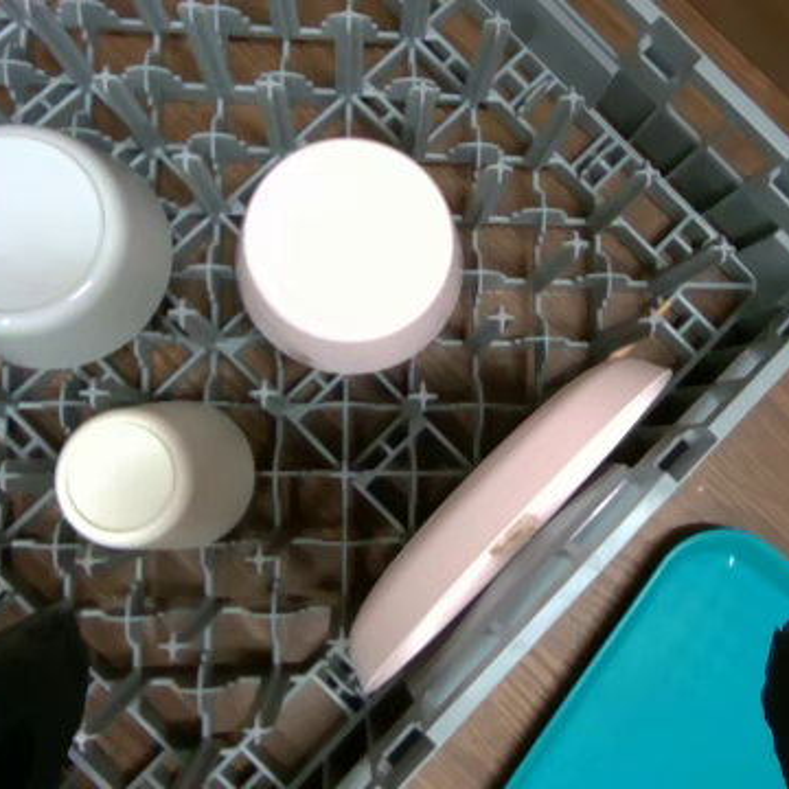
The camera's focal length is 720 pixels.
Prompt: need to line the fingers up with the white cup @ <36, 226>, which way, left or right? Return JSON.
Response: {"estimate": "left"}

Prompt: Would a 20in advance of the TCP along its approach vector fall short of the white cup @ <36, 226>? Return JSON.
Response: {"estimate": false}

